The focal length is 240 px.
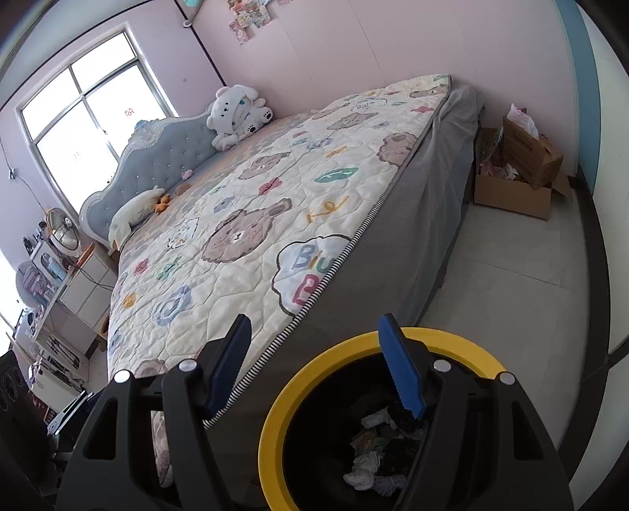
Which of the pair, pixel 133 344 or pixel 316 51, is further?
pixel 316 51

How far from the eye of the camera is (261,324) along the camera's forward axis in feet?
1.010

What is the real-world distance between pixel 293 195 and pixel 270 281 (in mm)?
248

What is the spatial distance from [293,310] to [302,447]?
190 millimetres

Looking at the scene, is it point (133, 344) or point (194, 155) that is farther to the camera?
point (194, 155)

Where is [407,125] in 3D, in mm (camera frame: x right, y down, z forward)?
(266, -377, 597)

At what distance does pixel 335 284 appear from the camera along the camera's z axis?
340 millimetres

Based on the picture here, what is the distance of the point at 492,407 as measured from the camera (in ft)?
0.172

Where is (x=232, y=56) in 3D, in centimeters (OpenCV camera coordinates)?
(-83.5, -198.8, 168.5)

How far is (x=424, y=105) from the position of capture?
698 mm

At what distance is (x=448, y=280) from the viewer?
0.831 meters

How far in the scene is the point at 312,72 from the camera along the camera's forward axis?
1.458m

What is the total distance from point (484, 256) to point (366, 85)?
1303mm

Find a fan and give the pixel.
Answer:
(62, 232)

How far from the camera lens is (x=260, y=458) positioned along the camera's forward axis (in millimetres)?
187

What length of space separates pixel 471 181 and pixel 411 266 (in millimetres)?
877

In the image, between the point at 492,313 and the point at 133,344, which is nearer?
the point at 133,344

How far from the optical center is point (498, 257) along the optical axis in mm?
787
